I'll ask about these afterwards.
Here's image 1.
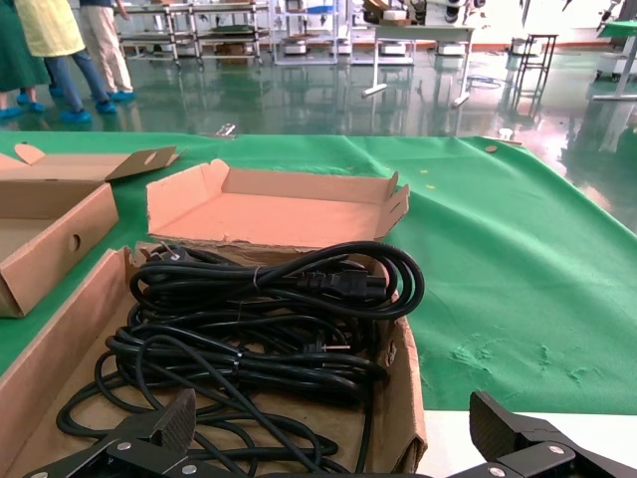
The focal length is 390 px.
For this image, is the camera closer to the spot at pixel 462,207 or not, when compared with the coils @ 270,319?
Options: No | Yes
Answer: No
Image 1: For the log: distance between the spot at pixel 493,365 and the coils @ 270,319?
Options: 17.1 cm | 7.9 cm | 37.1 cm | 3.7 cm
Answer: 17.1 cm
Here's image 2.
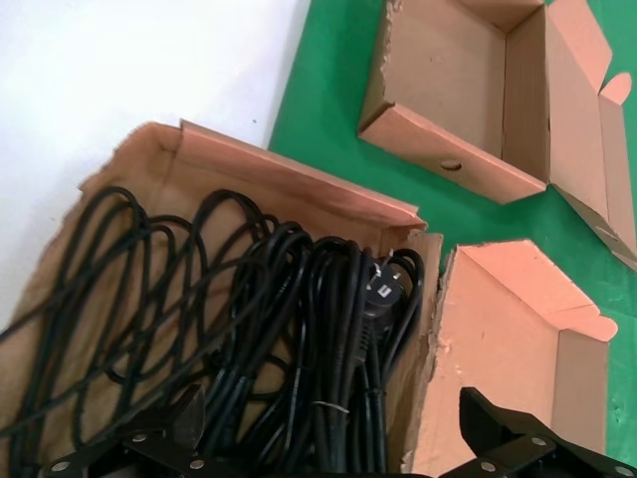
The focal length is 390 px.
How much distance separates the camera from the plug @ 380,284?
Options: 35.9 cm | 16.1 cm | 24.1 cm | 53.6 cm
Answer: 24.1 cm
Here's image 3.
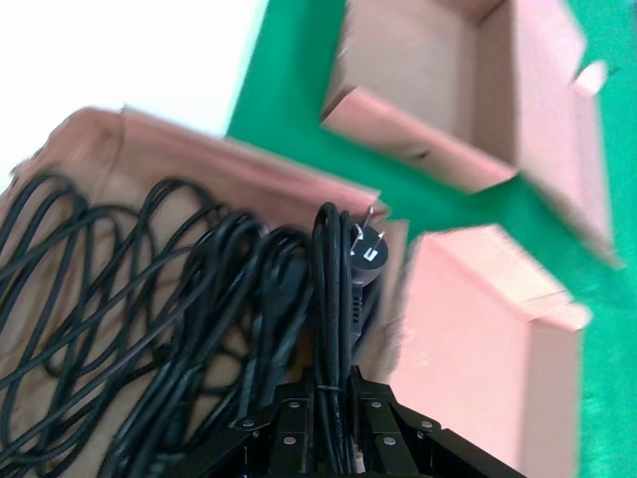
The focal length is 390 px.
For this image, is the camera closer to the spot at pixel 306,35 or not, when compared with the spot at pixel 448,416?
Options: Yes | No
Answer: No
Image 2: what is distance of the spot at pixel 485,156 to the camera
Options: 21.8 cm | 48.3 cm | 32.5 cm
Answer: 32.5 cm
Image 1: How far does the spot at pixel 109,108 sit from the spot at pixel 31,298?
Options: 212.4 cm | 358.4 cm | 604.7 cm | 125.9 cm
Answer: 358.4 cm
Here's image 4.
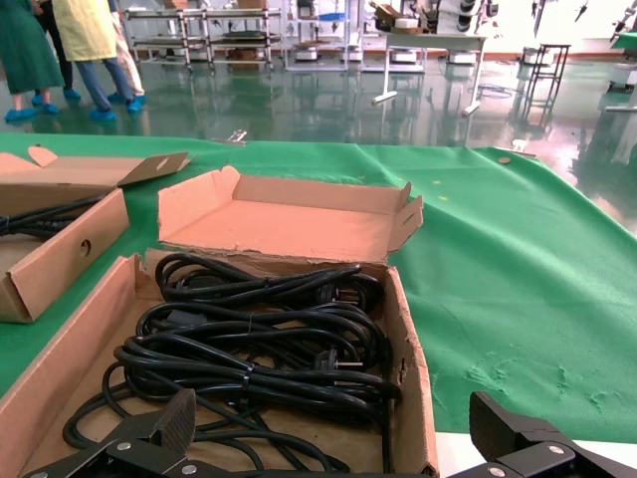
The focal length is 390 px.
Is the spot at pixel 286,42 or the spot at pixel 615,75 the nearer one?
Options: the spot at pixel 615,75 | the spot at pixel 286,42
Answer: the spot at pixel 615,75
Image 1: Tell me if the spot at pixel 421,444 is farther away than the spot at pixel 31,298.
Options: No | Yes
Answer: No
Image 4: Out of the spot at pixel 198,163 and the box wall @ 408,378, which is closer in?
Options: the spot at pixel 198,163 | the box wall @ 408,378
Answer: the box wall @ 408,378
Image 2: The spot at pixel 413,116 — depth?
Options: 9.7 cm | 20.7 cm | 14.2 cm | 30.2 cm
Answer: 30.2 cm
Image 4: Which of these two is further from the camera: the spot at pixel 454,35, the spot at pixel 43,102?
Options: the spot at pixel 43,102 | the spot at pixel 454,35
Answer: the spot at pixel 43,102
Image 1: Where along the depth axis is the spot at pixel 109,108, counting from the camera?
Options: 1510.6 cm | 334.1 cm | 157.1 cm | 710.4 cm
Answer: 334.1 cm
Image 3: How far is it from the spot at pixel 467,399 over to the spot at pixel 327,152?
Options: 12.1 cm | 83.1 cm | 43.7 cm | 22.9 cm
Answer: 22.9 cm
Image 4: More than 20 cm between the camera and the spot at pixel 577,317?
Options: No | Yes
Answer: Yes
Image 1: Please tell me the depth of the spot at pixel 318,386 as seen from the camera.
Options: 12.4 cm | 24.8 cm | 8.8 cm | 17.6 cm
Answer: 24.8 cm
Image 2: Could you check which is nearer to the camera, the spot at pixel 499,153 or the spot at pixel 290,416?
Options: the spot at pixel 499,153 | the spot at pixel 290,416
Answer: the spot at pixel 290,416
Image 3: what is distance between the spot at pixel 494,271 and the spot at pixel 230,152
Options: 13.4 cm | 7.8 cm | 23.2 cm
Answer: 23.2 cm
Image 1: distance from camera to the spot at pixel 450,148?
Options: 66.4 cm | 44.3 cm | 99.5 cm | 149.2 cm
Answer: 66.4 cm
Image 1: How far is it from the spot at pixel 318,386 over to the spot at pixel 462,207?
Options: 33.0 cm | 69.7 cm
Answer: 33.0 cm
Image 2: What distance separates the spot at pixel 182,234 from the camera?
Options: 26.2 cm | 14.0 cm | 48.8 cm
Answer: 26.2 cm
